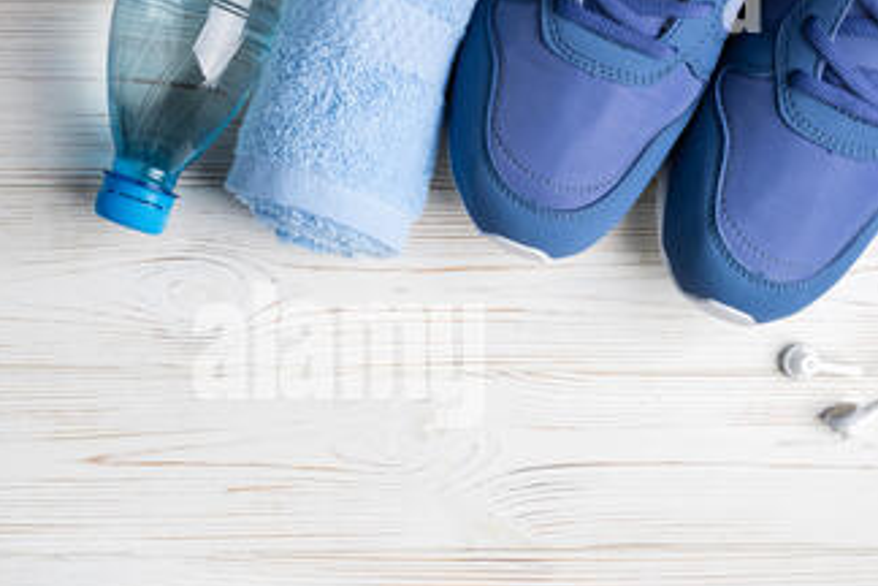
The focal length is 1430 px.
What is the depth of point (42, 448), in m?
0.585
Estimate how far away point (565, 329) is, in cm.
58.8
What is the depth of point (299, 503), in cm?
59.1
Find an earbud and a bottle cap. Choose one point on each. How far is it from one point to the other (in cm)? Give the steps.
Earbud: pixel (814, 364), depth ≈ 58.6 cm
Bottle cap: pixel (134, 202), depth ≈ 53.4 cm
Offset across the image ≈ 27.8 cm
Depth offset = 58.6 - 53.4 = 5.2 cm
Straight-line distance = √(offset across the image² + depth offset²) = √(27.8² + 5.2²) = 28.3 cm
